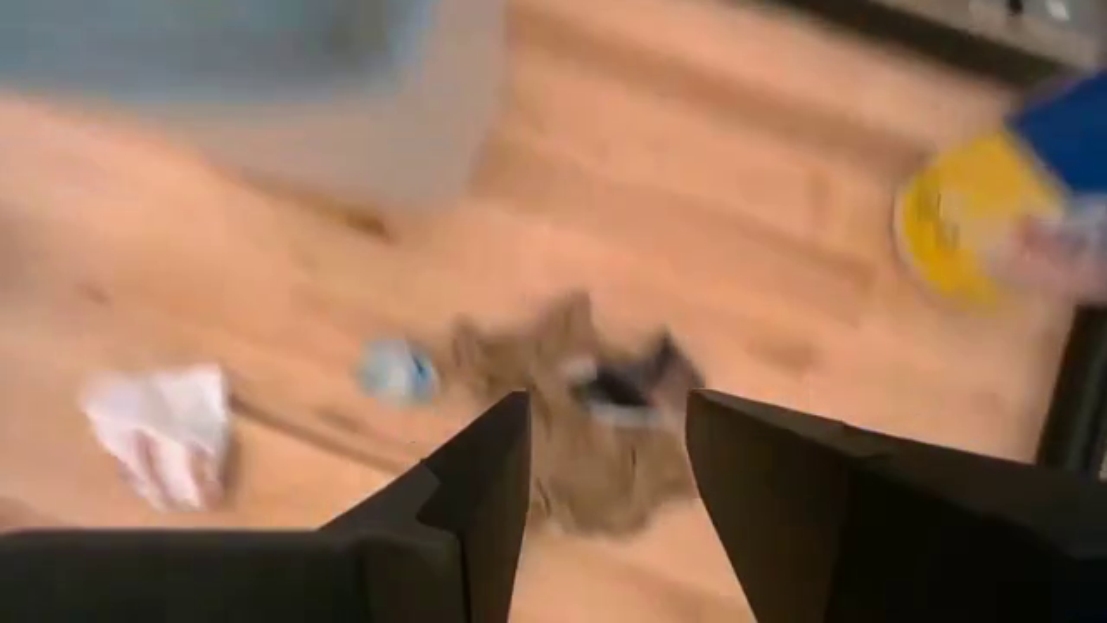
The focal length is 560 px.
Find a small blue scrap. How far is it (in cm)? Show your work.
Position in the image: (398, 374)
Endpoints: (362, 357), (436, 386)
Apparent span = sqrt((436 - 362)^2 + (386 - 357)^2) = 79 px
Actual span ≈ 5.0 cm
Depth = focal length * actual span / apparent span = 560 * 5.0 / 79 = 35.4 cm
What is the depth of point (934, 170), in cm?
30.7
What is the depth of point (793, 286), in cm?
34.1
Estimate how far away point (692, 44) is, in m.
0.35
